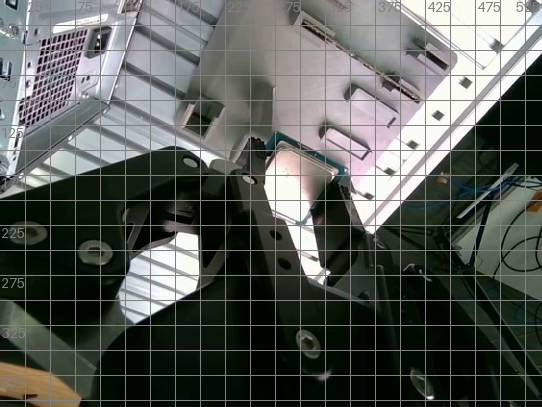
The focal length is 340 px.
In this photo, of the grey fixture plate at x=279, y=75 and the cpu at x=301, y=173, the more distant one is the grey fixture plate.
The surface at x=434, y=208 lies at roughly 1444 millimetres from the camera.
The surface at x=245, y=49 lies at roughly 320 millimetres from the camera.
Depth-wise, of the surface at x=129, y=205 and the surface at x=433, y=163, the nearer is the surface at x=129, y=205.
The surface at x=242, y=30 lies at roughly 311 millimetres from the camera.
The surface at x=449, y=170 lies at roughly 1345 millimetres from the camera.
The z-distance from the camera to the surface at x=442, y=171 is 1350 millimetres.
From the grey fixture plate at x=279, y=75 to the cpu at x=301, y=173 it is 216 millimetres.
